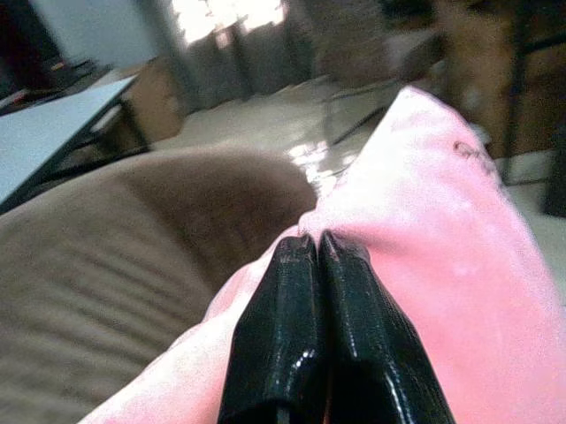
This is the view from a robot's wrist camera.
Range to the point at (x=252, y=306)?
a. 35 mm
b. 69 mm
b. 69 mm
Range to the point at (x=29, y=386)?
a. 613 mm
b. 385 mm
b. 385 mm
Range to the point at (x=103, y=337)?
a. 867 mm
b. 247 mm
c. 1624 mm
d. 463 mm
d. 463 mm
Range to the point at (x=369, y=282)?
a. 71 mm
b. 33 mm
a. 71 mm
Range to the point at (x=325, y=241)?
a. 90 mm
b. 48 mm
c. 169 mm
a. 90 mm
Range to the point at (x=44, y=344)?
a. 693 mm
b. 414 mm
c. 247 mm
b. 414 mm
